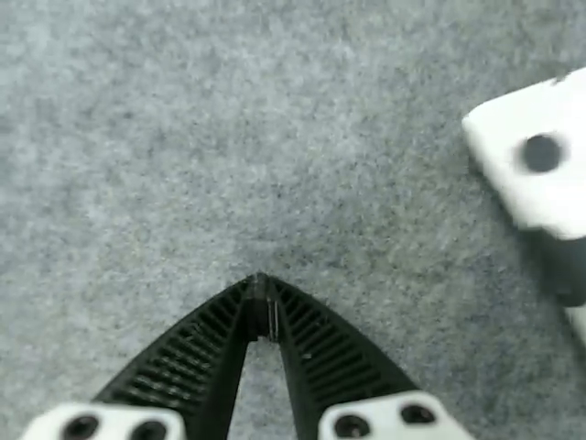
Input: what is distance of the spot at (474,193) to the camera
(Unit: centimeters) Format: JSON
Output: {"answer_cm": 12.2}
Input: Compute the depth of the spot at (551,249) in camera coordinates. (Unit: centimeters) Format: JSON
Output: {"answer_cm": 10.9}
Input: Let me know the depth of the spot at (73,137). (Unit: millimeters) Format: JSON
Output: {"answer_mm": 118}
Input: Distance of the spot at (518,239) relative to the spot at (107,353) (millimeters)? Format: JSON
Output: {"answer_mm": 126}
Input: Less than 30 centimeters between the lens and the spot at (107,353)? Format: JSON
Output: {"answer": true}
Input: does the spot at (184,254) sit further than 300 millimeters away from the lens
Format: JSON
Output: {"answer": false}
